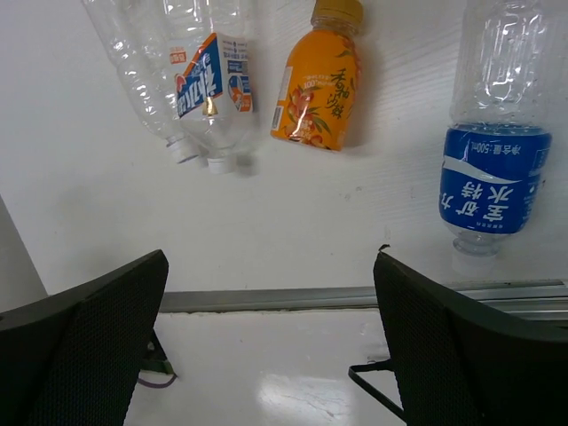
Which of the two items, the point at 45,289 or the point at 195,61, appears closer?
the point at 195,61

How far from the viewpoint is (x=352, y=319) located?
0.40 metres

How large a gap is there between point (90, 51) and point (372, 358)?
0.53 m

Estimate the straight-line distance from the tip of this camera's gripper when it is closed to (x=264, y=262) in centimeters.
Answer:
28.9

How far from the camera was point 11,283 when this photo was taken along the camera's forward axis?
2.600 feet

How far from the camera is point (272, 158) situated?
1.243ft

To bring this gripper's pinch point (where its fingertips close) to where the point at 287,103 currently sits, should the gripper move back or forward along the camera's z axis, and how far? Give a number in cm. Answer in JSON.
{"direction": "forward", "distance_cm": 12.8}

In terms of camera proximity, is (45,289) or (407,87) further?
(45,289)

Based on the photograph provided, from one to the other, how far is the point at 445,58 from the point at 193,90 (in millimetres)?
217

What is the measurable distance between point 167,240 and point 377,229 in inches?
12.38

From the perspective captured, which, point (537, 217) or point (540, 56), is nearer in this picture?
point (540, 56)

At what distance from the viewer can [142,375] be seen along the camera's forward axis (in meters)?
0.68

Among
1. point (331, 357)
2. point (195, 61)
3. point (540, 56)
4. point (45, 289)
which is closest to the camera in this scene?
point (540, 56)

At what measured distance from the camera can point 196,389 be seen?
60.5 centimetres

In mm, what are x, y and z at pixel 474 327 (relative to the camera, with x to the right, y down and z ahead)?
(39, 23, 71)

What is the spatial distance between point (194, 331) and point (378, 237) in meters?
0.35

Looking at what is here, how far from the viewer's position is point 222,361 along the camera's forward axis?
54.1cm

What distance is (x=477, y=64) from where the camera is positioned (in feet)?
0.86

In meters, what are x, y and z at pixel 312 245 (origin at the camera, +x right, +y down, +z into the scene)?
(0.032, 0.030, 0.392)

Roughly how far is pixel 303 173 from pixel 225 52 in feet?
0.45

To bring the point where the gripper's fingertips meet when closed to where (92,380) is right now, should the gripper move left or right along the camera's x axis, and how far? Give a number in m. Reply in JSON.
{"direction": "left", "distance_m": 0.046}

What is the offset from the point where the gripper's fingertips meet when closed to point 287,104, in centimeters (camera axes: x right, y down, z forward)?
(0.9, -10.8, 12.9)

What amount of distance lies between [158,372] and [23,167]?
45.9 cm

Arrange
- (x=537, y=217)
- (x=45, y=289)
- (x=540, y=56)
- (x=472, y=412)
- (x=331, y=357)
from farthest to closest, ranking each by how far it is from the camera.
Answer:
(x=45, y=289)
(x=331, y=357)
(x=537, y=217)
(x=540, y=56)
(x=472, y=412)

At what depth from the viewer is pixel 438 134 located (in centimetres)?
29.2

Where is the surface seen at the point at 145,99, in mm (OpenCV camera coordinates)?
(-148, -127, 369)

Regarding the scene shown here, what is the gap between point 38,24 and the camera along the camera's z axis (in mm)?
488
